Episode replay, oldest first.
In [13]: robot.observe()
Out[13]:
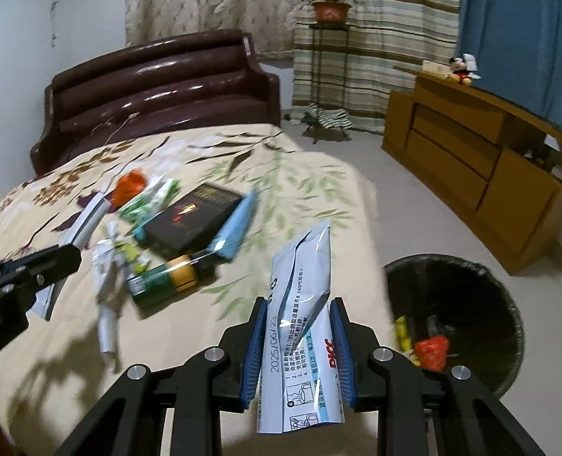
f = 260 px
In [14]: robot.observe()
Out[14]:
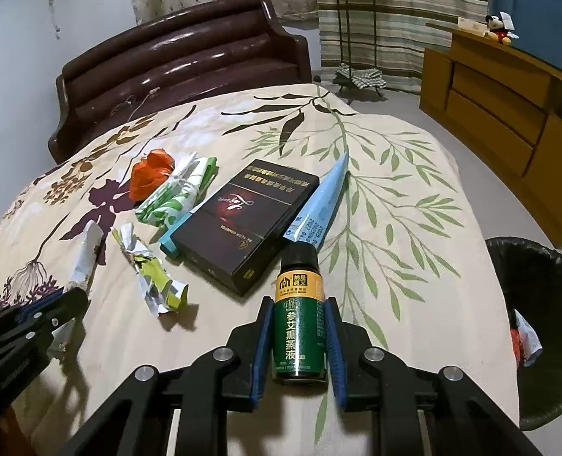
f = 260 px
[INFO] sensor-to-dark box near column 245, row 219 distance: 149 millimetres
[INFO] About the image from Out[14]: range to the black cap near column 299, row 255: 128 millimetres
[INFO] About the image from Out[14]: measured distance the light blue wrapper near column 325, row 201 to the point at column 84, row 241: 187 millimetres
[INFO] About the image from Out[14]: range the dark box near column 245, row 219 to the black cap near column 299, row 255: 41 millimetres
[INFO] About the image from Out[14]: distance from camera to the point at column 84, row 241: 165 millimetres
